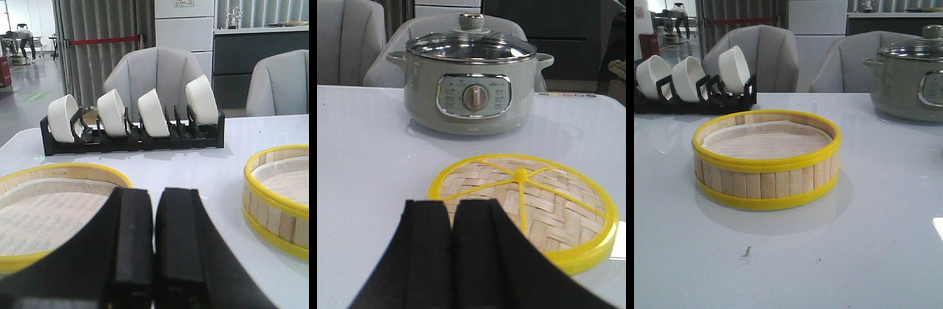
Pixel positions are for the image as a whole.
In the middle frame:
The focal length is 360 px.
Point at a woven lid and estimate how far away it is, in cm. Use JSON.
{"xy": [531, 204], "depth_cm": 39.4}
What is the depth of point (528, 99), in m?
0.630
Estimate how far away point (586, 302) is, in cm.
6.8
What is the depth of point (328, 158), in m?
0.552
